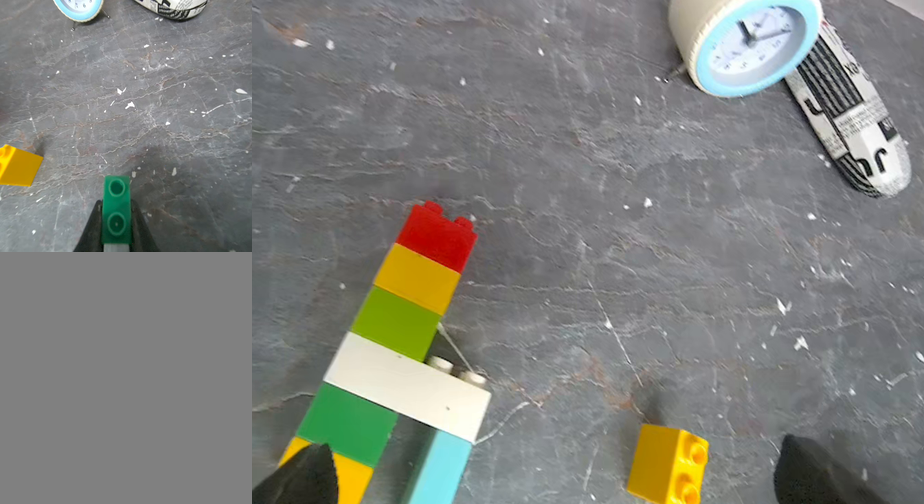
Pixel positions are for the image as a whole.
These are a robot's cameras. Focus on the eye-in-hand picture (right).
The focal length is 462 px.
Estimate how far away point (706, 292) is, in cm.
28.8
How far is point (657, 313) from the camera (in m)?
0.272
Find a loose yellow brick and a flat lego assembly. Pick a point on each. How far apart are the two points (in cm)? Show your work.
Loose yellow brick: pixel (669, 470), depth ≈ 20.9 cm
Flat lego assembly: pixel (399, 361), depth ≈ 18.9 cm
Gap in the image plane ≈ 12.7 cm
Depth gap = 20.9 - 18.9 = 2.0 cm
Total distance = sqrt(gap in the image plane^2 + depth gap^2) = sqrt(12.7^2 + 2.0^2) = 12.9 cm
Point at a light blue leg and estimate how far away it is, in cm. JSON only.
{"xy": [435, 490], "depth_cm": 17.9}
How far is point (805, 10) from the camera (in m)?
0.274
